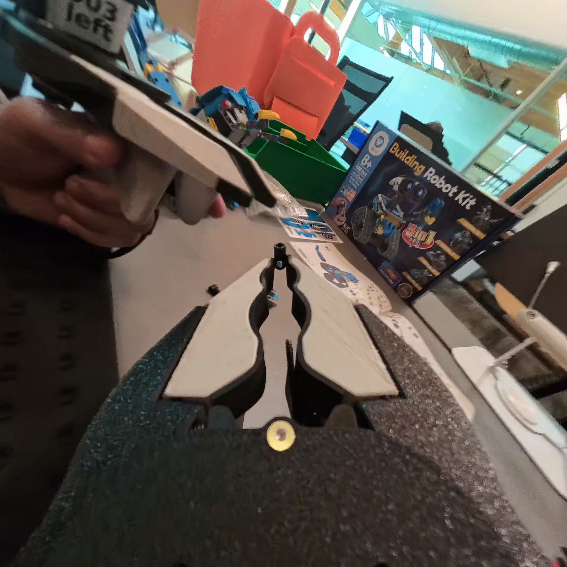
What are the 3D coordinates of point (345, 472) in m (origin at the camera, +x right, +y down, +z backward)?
(0.012, 0.036, -0.046)

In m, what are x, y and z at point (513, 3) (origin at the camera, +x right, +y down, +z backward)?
(2.696, -3.276, -2.783)

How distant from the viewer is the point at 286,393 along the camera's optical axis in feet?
0.743

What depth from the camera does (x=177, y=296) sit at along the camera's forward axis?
0.242 meters

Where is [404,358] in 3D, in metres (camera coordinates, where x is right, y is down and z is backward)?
(0.037, 0.023, -0.073)

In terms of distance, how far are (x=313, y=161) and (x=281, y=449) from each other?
1.884 ft

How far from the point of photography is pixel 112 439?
0.178 ft

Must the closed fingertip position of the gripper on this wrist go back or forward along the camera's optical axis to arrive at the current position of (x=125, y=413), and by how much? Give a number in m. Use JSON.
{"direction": "back", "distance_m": 0.093}

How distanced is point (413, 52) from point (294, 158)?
5.414 m

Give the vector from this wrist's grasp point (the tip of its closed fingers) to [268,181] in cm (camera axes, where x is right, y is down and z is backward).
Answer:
(-2.8, -18.0, -30.2)

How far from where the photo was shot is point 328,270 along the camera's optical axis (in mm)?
415

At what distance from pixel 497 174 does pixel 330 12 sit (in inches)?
177.10

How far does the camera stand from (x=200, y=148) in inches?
3.93

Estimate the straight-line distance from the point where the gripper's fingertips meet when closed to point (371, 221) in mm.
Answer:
450

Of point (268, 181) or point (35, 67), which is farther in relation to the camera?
point (268, 181)

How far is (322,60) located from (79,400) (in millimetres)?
806

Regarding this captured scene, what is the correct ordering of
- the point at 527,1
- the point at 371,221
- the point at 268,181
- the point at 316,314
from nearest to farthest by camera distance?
the point at 316,314, the point at 268,181, the point at 371,221, the point at 527,1

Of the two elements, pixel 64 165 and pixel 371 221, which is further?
pixel 371 221

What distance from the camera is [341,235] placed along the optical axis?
0.586 metres

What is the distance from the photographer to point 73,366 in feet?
0.483

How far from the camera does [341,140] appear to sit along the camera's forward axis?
208.6cm

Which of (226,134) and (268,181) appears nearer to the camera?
(226,134)

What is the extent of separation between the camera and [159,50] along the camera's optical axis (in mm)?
959

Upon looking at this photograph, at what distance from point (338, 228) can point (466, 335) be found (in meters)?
0.381

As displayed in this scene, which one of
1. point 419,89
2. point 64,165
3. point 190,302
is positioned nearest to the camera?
point 64,165

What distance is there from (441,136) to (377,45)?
4317mm

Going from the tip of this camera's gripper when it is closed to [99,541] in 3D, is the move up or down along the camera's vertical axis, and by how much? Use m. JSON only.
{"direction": "down", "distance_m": 0.057}
